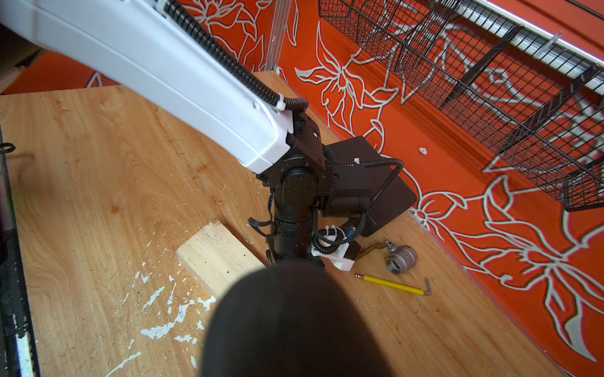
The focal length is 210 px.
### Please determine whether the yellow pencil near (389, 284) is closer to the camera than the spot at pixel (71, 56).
no

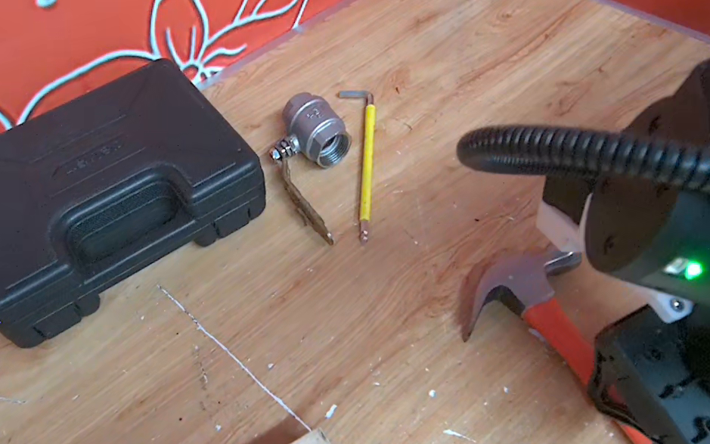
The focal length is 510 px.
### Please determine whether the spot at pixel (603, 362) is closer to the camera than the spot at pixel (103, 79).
yes

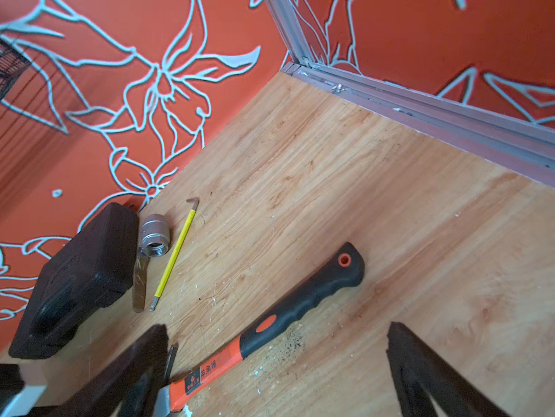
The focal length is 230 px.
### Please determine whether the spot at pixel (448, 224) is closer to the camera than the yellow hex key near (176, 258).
yes

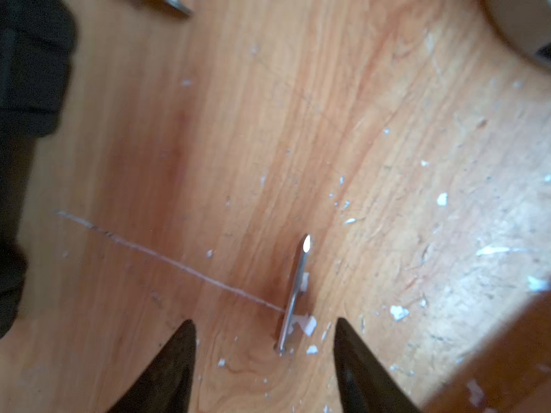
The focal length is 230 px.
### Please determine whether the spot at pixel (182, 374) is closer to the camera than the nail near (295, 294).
yes

